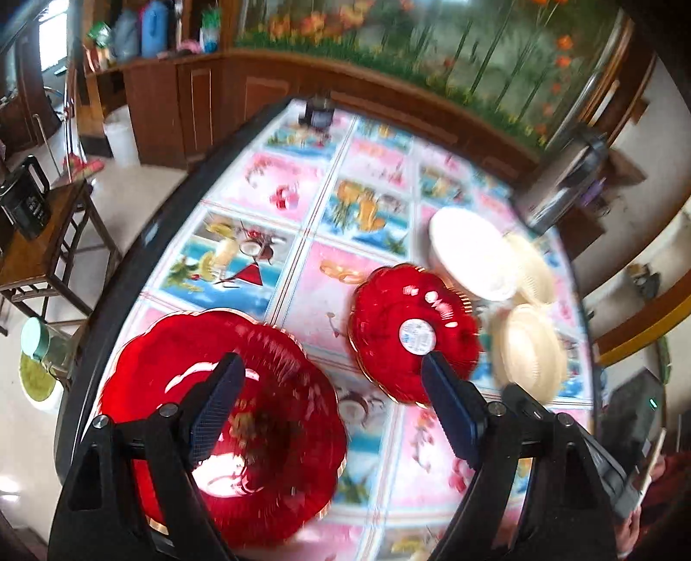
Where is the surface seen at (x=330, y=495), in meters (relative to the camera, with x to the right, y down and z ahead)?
(-0.001, 0.158, 0.152)

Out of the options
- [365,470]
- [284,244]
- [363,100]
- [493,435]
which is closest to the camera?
[493,435]

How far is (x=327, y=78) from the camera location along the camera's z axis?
0.957 m

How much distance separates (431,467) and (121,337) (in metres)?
0.350

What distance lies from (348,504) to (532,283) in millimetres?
461

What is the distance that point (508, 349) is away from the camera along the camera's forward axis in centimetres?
26.0

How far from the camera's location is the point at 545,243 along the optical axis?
0.496m

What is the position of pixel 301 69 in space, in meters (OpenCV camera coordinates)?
(-0.141, -0.980, 0.929)

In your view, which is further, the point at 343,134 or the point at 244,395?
the point at 343,134

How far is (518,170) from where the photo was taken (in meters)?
1.094

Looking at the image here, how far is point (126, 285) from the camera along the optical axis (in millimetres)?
238

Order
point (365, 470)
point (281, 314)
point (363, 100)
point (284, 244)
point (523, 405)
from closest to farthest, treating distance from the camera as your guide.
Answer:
point (523, 405) → point (365, 470) → point (281, 314) → point (284, 244) → point (363, 100)

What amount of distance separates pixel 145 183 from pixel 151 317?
1.529m

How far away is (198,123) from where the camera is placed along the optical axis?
3.734 feet

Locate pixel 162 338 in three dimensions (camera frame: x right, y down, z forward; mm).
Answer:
(-147, 48, 194)

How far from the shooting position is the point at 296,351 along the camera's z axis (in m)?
0.206

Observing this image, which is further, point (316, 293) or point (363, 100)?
point (363, 100)

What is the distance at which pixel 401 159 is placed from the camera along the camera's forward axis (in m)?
0.483

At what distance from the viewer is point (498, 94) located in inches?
34.26

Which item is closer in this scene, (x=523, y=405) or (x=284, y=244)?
(x=523, y=405)

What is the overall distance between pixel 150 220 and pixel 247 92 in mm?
1182

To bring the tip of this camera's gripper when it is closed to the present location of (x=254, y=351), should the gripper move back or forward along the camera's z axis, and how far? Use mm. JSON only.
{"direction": "forward", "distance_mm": 80}

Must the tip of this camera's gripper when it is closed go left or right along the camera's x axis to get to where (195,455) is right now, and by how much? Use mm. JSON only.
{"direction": "left", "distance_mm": 41}

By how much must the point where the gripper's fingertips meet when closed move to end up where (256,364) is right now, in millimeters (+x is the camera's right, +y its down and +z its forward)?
(-65, 35, 84)

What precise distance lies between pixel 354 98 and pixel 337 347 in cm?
120.4

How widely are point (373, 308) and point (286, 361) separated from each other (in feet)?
0.400

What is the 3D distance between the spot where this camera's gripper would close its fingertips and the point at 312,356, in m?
0.132
